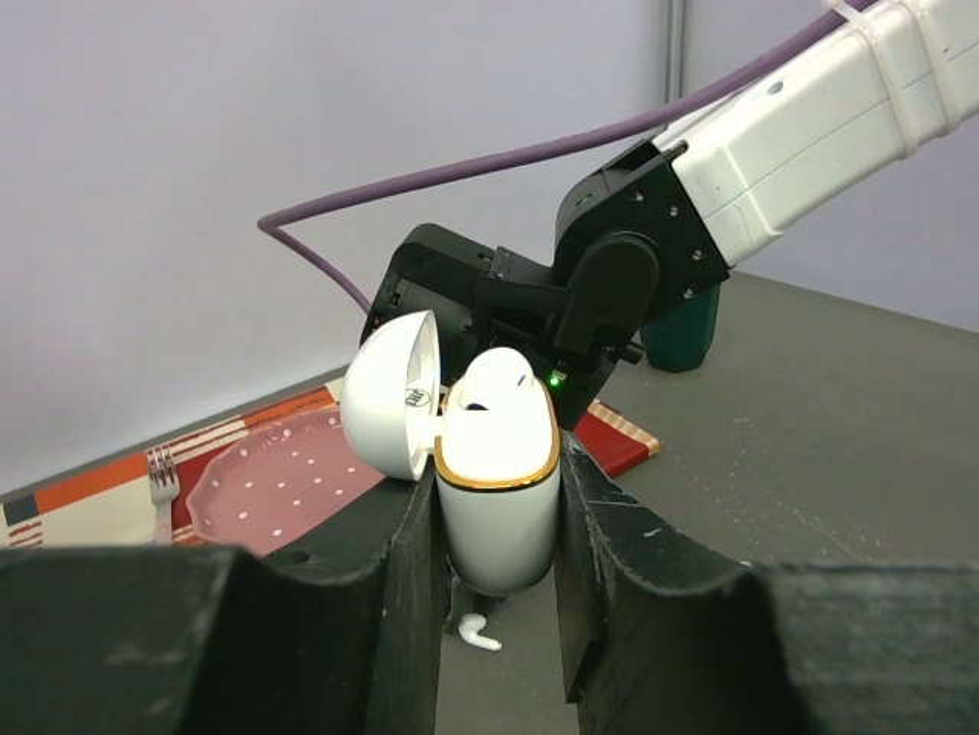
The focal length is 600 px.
Prompt: Report the depth value at the charging case near (494, 437). I need it in inches.
Response: 4.2

